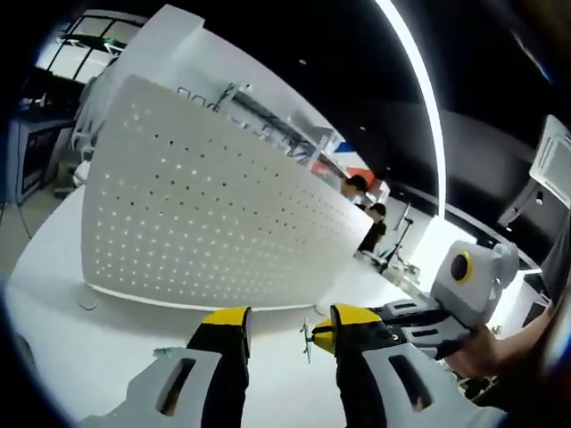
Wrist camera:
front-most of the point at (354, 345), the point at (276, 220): the point at (354, 345)
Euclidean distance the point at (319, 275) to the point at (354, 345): 51.8 cm
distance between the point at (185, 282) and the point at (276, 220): 22.0 cm
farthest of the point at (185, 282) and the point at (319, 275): the point at (319, 275)
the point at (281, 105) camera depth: 264.6 cm
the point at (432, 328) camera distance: 9.7 cm
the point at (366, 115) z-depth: 259.0 cm
